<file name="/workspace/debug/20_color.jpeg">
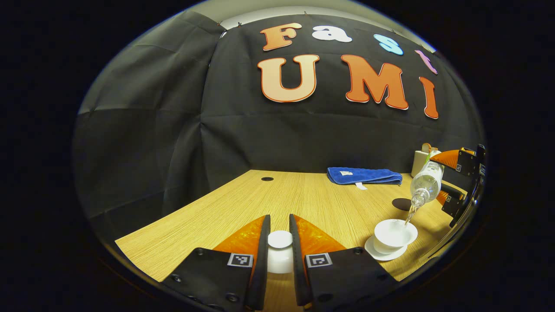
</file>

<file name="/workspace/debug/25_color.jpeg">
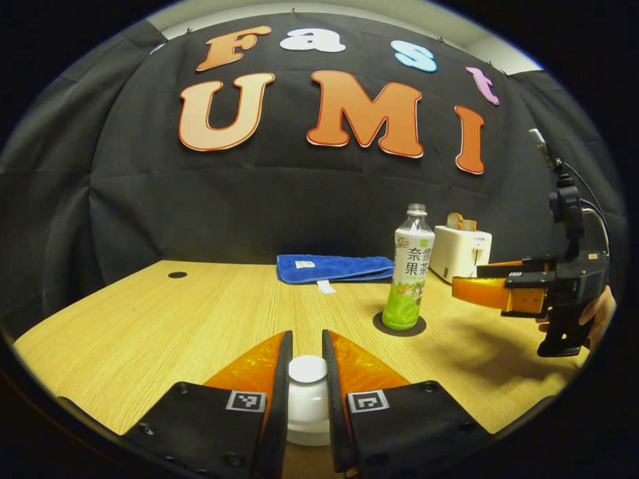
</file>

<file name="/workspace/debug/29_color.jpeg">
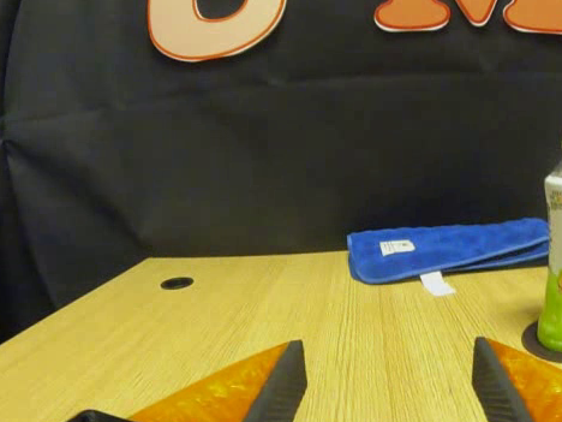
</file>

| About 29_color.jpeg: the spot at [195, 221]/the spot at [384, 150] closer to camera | the spot at [384, 150] |
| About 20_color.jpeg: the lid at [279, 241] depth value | 0.095 meters |
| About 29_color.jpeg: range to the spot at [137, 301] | 0.555 meters |
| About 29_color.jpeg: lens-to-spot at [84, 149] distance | 0.665 meters |
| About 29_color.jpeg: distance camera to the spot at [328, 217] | 0.637 meters |
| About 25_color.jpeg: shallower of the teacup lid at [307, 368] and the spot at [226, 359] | the teacup lid at [307, 368] |
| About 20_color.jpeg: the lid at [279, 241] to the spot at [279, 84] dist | 0.683 meters |
